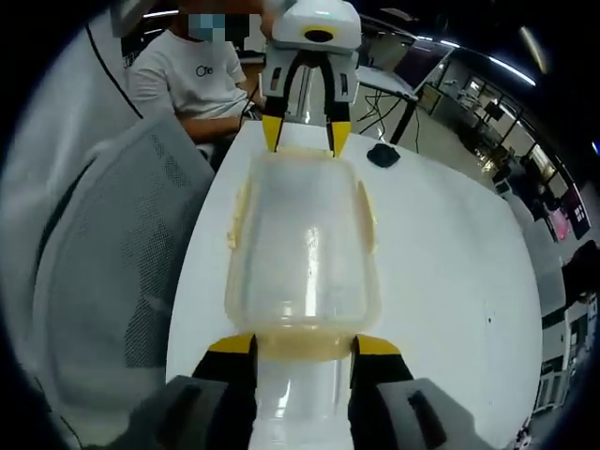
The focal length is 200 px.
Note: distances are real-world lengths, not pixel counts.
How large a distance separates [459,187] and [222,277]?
0.68m

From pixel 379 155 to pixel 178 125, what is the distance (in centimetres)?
41.4

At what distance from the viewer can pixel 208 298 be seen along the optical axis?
229mm

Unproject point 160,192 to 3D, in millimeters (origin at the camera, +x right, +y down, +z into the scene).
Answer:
(-206, -68, 232)

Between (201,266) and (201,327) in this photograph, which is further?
(201,266)

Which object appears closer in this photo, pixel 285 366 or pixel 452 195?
pixel 285 366

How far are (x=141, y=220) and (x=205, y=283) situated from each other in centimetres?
12.7

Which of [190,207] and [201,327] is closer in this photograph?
[201,327]

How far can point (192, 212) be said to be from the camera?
29.7 cm

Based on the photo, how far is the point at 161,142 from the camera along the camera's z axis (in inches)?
8.53

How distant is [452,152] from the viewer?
2.28 meters

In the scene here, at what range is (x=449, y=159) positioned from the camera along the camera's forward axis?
2.08 metres

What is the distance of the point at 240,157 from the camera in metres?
0.36

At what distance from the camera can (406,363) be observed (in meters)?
0.21

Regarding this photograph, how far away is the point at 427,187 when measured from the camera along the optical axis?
0.41 m

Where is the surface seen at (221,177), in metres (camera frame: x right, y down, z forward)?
(-0.145, -0.112, 0.330)

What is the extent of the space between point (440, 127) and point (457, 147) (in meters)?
0.69
